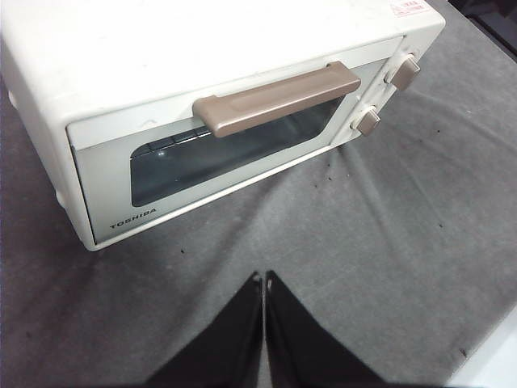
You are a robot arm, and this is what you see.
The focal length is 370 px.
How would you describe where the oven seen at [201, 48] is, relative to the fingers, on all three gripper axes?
4.1 cm left, then 7.7 cm up, then 14.1 cm forward

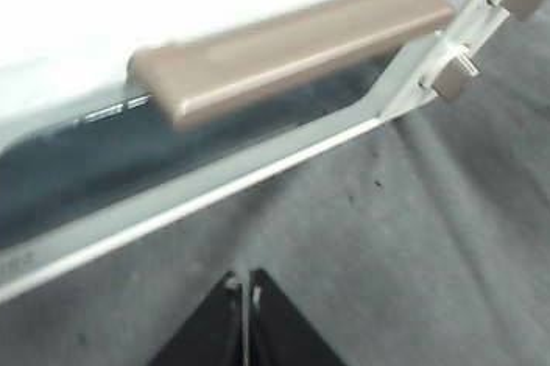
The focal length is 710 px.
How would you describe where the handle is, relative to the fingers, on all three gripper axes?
1.6 cm right, then 1.1 cm up, then 12.0 cm forward

